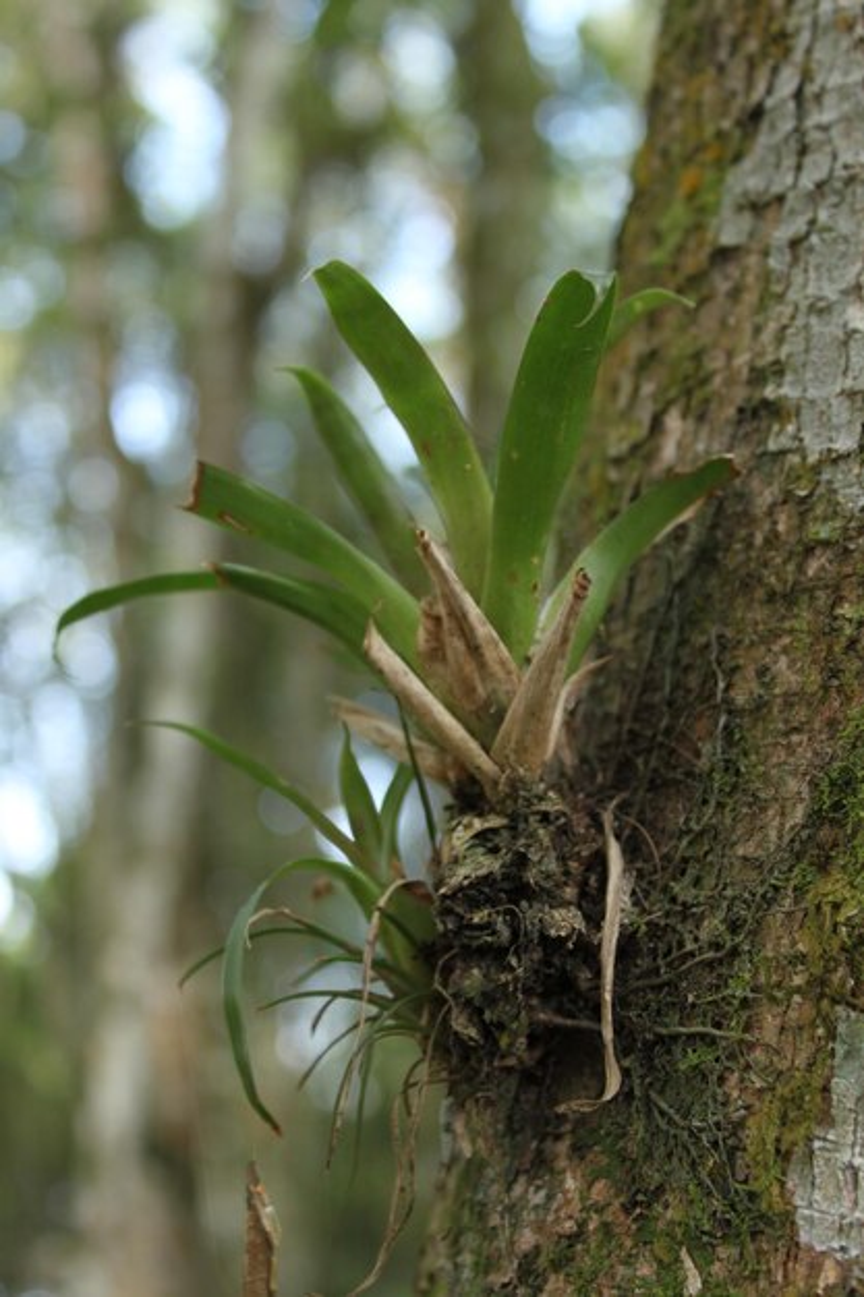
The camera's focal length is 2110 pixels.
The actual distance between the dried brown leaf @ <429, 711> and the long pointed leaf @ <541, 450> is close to 4 in.
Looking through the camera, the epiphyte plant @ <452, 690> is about 31 in away.
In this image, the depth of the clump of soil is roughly 29 in.
